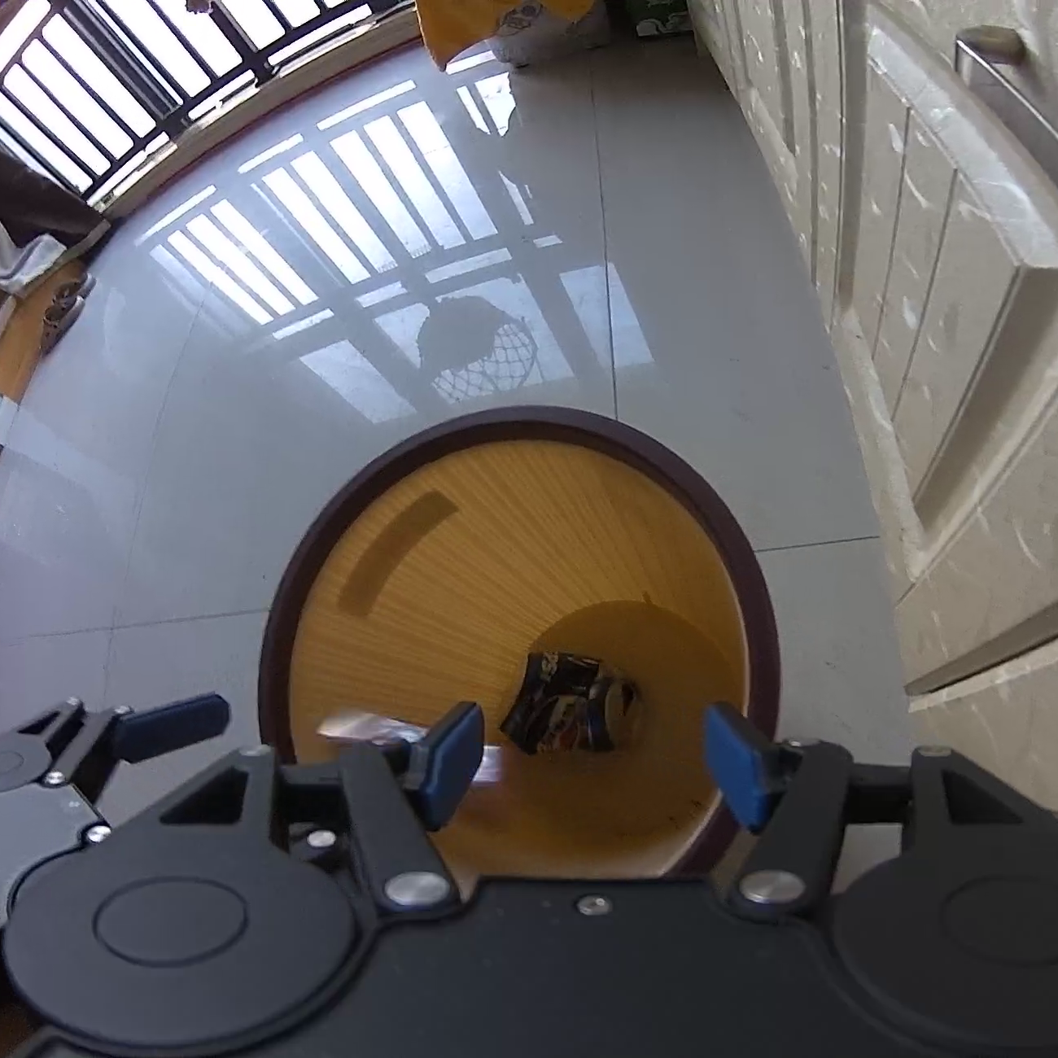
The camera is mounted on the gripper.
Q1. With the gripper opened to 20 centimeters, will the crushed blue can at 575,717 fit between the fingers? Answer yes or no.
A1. Yes

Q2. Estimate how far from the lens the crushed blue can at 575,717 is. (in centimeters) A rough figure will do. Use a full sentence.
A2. From the lens, the crushed blue can at 575,717 is about 44 centimeters away.

